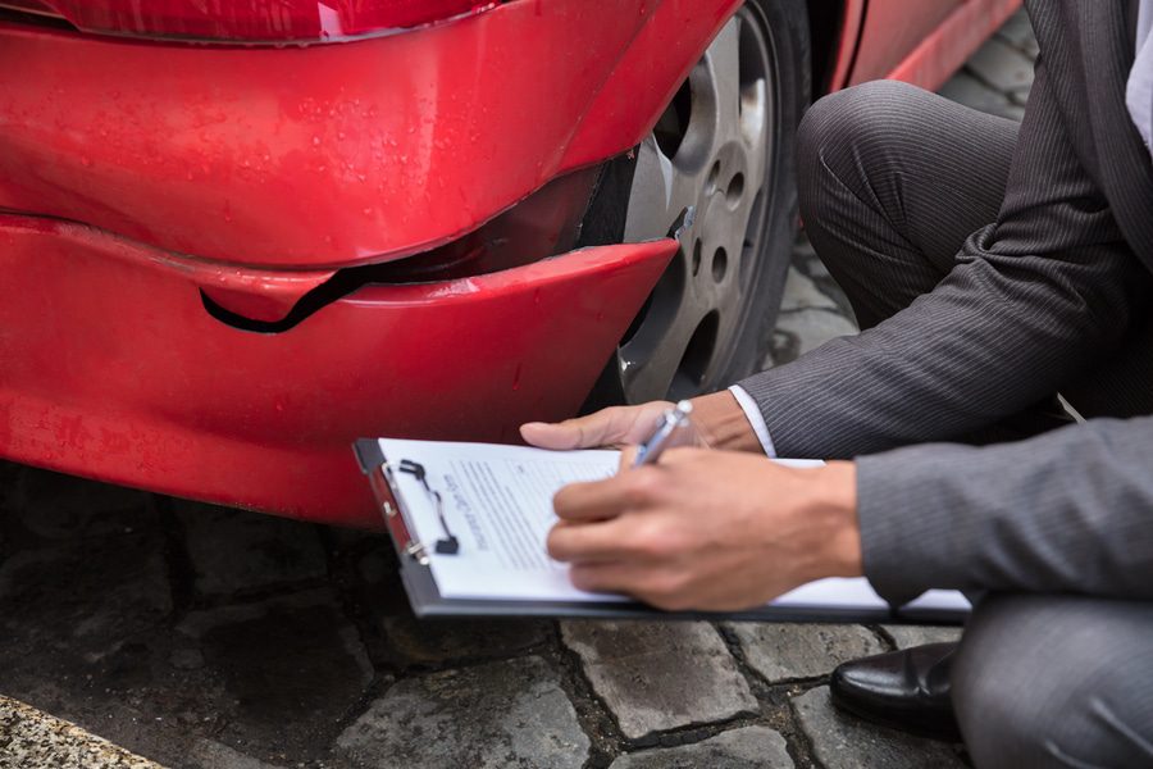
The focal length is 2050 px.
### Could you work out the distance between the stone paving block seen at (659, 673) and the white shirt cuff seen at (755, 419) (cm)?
21.9 centimeters.

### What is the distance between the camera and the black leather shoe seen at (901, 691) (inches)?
50.6 inches.

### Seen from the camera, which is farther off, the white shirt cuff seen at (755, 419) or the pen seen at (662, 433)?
The white shirt cuff.

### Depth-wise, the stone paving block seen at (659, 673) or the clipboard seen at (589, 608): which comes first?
The clipboard.

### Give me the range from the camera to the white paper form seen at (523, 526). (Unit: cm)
103.2 centimeters.

